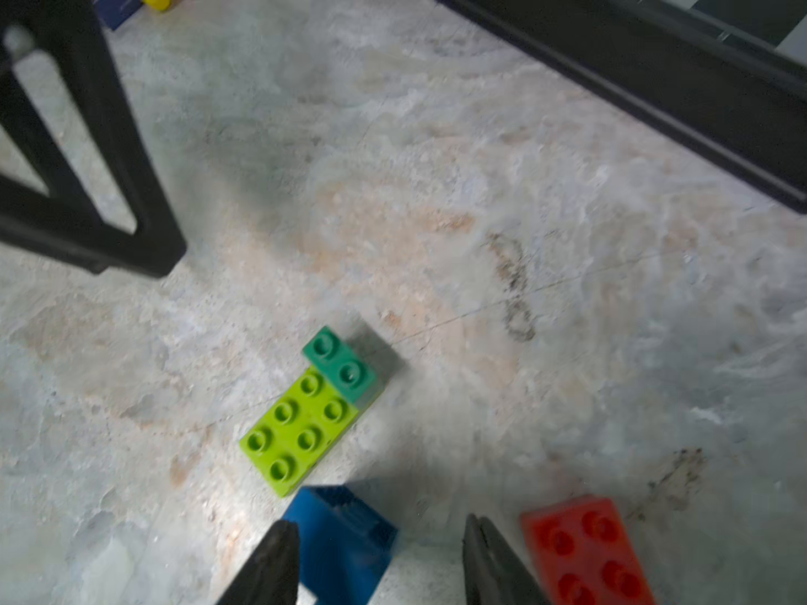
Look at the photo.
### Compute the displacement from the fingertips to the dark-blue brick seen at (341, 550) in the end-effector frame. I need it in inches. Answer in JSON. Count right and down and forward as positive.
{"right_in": -0.4, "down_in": 0.8, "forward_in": 0.4}

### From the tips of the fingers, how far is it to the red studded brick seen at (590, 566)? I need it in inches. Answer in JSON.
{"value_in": 3.4}

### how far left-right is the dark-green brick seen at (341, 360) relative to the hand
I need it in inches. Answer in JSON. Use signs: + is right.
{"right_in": -0.5}

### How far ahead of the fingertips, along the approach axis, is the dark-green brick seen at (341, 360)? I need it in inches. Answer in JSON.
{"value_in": 2.6}

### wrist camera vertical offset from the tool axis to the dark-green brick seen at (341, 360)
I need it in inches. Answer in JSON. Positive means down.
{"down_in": -0.4}

